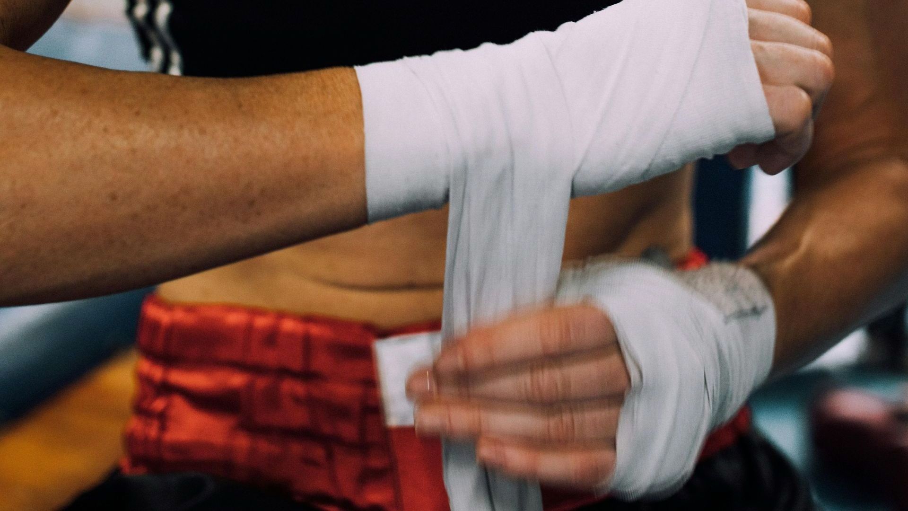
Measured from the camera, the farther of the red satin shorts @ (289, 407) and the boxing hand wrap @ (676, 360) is the red satin shorts.
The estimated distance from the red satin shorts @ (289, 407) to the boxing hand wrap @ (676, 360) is 24.4 cm.
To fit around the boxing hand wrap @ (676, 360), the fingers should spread 10.2 cm.
